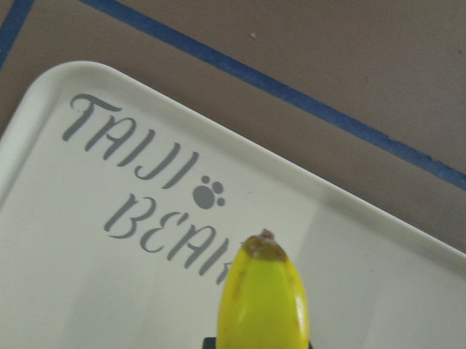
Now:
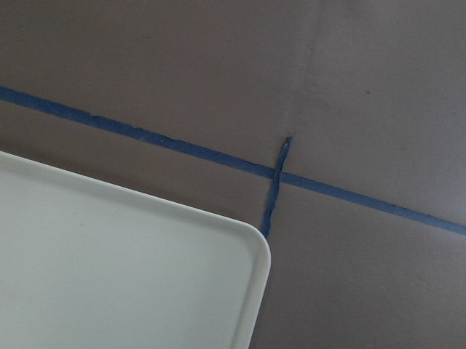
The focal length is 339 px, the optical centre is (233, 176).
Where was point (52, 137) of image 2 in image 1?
[350, 160]
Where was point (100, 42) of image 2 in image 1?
[414, 53]
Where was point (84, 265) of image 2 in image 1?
[364, 319]
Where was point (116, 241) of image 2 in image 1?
[402, 296]
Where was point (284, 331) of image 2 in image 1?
out of view
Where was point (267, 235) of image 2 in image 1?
out of view
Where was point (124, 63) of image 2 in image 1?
[436, 81]
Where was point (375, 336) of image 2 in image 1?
out of view
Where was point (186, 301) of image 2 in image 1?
out of view
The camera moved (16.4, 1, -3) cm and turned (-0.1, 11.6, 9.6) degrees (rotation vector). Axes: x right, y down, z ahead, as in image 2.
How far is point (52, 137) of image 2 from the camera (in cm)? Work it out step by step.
Same point in image 1: (350, 160)
Lens distortion: small
Without the rotation = (350, 160) rotated by (0.1, -11.6, -9.6) degrees = (274, 147)
Shift in x = 274 - 52 = 222 px
Pixels from centre = 274 - 233 = 41 px
Depth = (focal length * move right - pixels from centre * move ahead) / shift = (339 * 16.4 - 41 * (-3)) / 222 = (5559.6 - (-123)) / 222 = 5682.6 / 222 = 25.6 cm
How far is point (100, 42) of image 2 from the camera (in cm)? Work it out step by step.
Same point in image 1: (414, 53)
Lens distortion: small
Without the rotation = (414, 53) rotated by (0.1, -11.6, -9.6) degrees = (313, 41)
Shift in x = 313 - 100 = 213 px
Pixels from centre = 313 - 233 = 80 px
Depth = (focal length * move right - pixels from centre * move ahead) / shift = (339 * 16.4 - 80 * (-3)) / 213 = (5559.6 - (-240)) / 213 = 5799.6 / 213 = 27.2 cm
